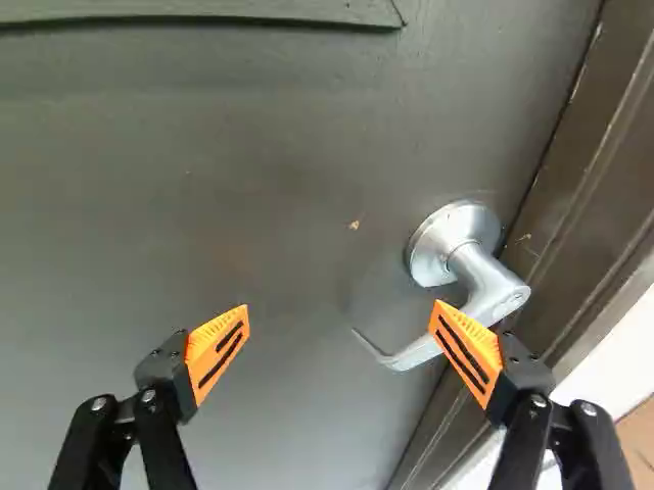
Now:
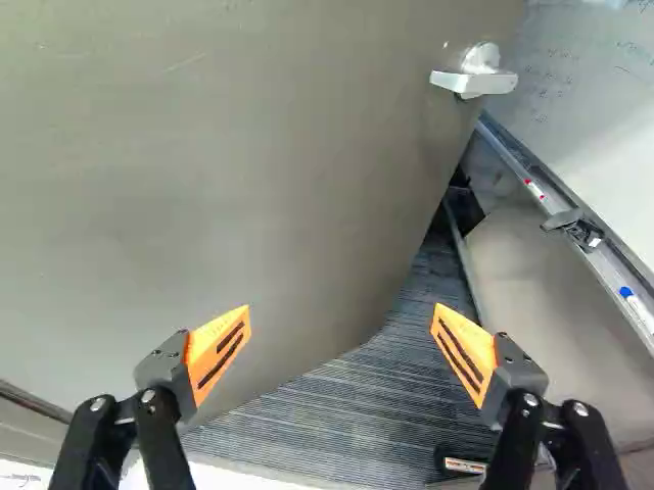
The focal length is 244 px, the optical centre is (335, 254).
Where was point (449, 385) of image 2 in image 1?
hidden
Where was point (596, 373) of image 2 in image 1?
hidden
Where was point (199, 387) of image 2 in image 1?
on the gripper
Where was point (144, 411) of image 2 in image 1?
on the gripper
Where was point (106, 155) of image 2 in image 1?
out of view
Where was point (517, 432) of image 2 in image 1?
on the gripper
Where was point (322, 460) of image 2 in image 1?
out of view
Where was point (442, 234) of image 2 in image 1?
hidden
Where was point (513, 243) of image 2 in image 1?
hidden
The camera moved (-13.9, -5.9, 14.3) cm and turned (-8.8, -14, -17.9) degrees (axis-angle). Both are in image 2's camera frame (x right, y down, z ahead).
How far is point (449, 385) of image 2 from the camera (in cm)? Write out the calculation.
Match in image 1: hidden, so can't triangulate
Estimated depth ≈ 101.7 cm
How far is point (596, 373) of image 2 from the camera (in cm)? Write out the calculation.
Match in image 1: hidden, so can't triangulate
Estimated depth ≈ 69.3 cm
